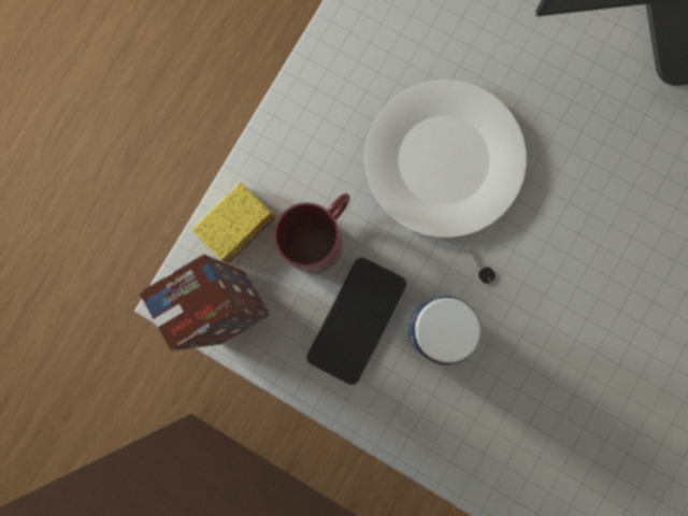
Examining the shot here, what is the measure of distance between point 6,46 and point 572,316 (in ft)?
5.788

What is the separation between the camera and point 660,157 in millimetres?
876

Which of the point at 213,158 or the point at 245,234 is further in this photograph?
the point at 213,158

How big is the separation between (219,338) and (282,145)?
0.283 metres

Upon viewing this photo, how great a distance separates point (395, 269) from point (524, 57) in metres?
0.344

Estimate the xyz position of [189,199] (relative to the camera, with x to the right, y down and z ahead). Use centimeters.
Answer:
(-42.8, -16.2, 180.4)

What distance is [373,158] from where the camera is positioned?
2.877 ft

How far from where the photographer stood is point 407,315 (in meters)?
0.868

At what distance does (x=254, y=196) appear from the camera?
33.69 inches

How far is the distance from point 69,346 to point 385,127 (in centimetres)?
127.3

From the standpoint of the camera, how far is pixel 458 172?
0.881 meters

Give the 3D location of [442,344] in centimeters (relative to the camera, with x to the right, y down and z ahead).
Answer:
(11.1, 9.8, 73.5)

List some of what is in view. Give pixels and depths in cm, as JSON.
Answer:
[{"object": "plate", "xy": [445, 158], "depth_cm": 88.4}, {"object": "key", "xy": [484, 271], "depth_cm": 86.7}, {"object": "mug", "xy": [311, 234], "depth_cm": 88.1}, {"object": "box", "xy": [203, 304], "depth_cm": 65.7}]

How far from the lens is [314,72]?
90.8 cm

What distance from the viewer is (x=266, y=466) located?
166.7 centimetres

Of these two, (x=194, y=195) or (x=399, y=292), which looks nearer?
(x=399, y=292)

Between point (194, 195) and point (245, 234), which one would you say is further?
point (194, 195)

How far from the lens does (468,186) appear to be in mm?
879
